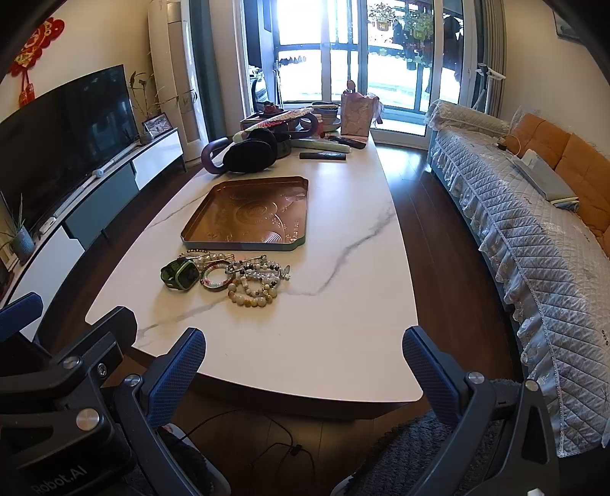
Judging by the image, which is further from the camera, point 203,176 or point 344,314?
point 203,176

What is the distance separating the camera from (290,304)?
33.3 centimetres

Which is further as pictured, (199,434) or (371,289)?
(199,434)

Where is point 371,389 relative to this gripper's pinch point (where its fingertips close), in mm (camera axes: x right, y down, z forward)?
(80, 119, 112)

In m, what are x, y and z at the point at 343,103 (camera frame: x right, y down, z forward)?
(0.166, -0.651, 0.814)

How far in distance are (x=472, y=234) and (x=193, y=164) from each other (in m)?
2.152

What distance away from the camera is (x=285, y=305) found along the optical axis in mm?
331

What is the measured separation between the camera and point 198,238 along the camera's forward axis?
445mm

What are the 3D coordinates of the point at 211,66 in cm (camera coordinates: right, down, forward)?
(-85.9, -178.5, 149.9)

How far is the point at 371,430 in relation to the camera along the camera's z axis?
501mm

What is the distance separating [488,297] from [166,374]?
3.514 feet

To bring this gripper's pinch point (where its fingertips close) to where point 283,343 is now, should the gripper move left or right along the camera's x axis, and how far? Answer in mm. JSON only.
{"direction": "left", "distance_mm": 28}

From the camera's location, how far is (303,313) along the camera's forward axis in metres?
0.323

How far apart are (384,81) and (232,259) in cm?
316.2

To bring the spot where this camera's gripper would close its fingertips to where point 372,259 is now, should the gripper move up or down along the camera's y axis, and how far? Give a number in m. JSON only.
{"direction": "up", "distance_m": 0.037}

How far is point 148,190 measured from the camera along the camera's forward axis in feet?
4.837

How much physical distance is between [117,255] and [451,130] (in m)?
2.181

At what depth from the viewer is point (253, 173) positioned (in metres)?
0.643

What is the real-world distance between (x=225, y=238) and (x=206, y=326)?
190 millimetres

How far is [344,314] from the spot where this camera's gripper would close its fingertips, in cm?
20.1

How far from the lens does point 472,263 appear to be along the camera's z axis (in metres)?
0.883

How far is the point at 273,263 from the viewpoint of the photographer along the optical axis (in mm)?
384

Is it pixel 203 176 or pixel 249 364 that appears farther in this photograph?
pixel 203 176

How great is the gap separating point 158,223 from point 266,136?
377 mm

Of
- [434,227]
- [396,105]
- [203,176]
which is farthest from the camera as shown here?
[396,105]

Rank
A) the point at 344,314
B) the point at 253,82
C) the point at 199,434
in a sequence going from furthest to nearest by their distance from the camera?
the point at 253,82
the point at 199,434
the point at 344,314

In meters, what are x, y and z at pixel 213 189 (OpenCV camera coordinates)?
(-0.235, -0.184, 0.564)
